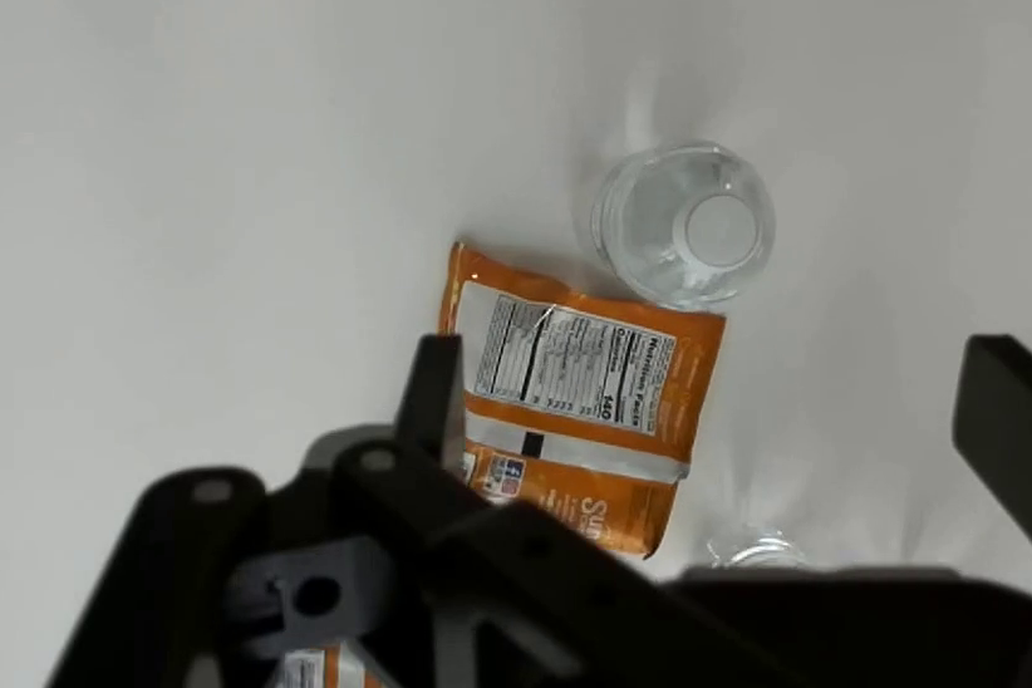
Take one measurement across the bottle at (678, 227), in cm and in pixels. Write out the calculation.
True span ≈ 6.4 cm
Edges: (624, 285), (743, 159)
Apparent span = √((743 − 624)² + (285 − 159)²) = 173 px
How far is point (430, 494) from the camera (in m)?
0.108
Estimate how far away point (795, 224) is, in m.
0.494
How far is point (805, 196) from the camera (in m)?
0.494
